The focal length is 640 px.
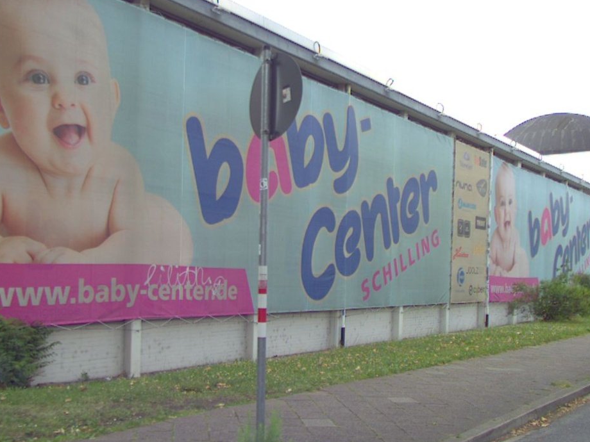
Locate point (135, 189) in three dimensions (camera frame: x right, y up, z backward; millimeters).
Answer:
(-3117, 584, -12211)

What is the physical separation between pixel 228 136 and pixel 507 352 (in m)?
7.27

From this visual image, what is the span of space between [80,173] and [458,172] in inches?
662

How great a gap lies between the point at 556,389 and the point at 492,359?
8.64 feet

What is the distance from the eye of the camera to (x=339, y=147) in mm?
18178

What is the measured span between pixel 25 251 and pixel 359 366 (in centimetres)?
576

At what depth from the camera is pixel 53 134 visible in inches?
427

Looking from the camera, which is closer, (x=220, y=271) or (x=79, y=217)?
(x=79, y=217)

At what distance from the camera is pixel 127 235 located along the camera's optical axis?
12029 millimetres

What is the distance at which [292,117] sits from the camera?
4439mm

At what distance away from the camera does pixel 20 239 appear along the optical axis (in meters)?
10.2

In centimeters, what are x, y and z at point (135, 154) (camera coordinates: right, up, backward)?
(-312, 125, -1225)

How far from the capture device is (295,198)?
16435 millimetres

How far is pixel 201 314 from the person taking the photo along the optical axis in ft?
44.6

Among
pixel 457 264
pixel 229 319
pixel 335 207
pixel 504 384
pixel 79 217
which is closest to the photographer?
pixel 504 384

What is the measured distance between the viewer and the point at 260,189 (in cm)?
1529

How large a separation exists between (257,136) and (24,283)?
22.5ft

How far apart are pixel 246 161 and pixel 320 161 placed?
3.00 meters

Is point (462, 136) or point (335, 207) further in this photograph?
point (462, 136)

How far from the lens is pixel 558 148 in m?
61.5

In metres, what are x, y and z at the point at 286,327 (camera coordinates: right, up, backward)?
(-0.25, -2.68, -16.51)

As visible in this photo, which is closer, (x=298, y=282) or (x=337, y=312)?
(x=298, y=282)

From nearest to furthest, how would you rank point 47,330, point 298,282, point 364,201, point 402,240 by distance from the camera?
point 47,330
point 298,282
point 364,201
point 402,240
